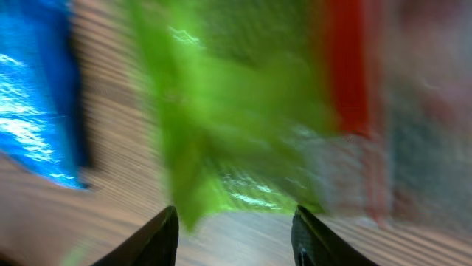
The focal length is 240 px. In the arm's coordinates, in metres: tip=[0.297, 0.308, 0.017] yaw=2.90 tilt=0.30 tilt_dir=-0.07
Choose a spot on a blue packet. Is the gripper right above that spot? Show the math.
Blue packet: pixel (41, 143)
Spot straight below the gripper: (246, 187)
Error right in the image ≈ -0.097 m
Error up in the image ≈ 0.017 m
Image right, in the arm's axes = (cos(yaw), sin(yaw)) = (cos(2.90), sin(2.90)) = (-0.971, 0.239)
Image up, in the arm's axes = (-sin(yaw), cos(yaw)) = (-0.239, -0.971)
Move = error right × image right + error up × image up = -0.097 × (-0.971, 0.239) + 0.017 × (-0.239, -0.971) = (0.090, -0.040) m
Goal = tip + move = (0.297, 0.308) + (0.090, -0.040) = (0.387, 0.268) m
Distance to move = √(0.090² + (-0.040)²) = 0.098 m
Lined up (within 0.02 m)? 0.098 ≥ 0.02, so no
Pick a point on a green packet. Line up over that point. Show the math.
Green packet: pixel (237, 92)
Spot straight below the gripper: (246, 187)
Error right in the image ≈ -0.005 m
Error up in the image ≈ 0.045 m
Image right, in the arm's axes = (cos(yaw), sin(yaw)) = (cos(2.90), sin(2.90)) = (-0.971, 0.239)
Image up, in the arm's axes = (-sin(yaw), cos(yaw)) = (-0.239, -0.971)
Move = error right × image right + error up × image up = -0.005 × (-0.971, 0.239) + 0.045 × (-0.239, -0.971) = (-0.006, -0.045) m
Goal = tip + move = (0.297, 0.308) + (-0.006, -0.045) = (0.291, 0.263) m
Distance to move = √((-0.006)² + (-0.045)²) = 0.045 m
Lined up to begin with (within 0.02 m)? 0.045 ≥ 0.02, so no
